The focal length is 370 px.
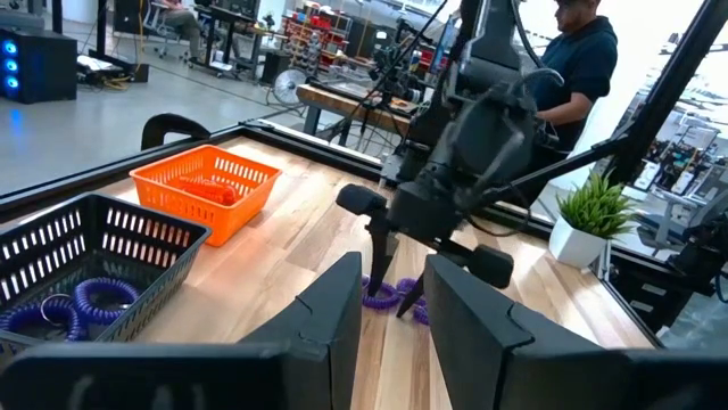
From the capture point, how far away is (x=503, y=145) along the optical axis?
299mm

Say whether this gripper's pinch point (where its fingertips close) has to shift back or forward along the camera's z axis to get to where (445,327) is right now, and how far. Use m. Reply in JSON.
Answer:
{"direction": "back", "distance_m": 0.023}

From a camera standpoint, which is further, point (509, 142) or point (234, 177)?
point (234, 177)

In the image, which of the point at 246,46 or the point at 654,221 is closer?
the point at 654,221

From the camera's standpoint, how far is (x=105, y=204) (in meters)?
0.324

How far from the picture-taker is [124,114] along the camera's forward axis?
286.3 cm

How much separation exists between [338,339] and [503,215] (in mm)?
734

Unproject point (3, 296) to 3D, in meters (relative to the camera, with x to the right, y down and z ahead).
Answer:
(-0.256, 0.062, 0.258)

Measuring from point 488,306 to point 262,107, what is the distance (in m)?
4.146

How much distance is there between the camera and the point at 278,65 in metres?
3.667

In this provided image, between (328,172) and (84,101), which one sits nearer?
(328,172)

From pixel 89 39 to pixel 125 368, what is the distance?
4598 mm

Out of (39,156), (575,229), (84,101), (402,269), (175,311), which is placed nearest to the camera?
(175,311)

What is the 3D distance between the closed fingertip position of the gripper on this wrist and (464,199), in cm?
21.3

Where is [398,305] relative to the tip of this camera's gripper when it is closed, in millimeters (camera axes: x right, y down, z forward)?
(24, 84, 285)

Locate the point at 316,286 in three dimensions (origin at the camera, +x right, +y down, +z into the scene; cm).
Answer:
(-1.1, 1.7, 8.1)

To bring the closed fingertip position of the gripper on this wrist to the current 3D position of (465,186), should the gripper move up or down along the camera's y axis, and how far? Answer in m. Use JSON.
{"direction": "up", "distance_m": 0.038}

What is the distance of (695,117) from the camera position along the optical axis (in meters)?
2.738

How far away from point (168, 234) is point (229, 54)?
4.132m

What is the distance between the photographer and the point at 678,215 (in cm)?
226.7

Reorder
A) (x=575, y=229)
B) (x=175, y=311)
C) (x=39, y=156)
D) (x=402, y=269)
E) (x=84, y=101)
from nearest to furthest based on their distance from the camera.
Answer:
(x=175, y=311), (x=402, y=269), (x=575, y=229), (x=39, y=156), (x=84, y=101)

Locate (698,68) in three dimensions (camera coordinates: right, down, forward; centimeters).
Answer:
(54.3, -22.9, 59.7)

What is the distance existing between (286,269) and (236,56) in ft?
13.476

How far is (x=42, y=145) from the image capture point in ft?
6.769

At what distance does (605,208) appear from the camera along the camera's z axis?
61.6cm

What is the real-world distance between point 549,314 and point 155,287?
0.449 metres

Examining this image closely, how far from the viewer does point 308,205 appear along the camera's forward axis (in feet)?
1.849
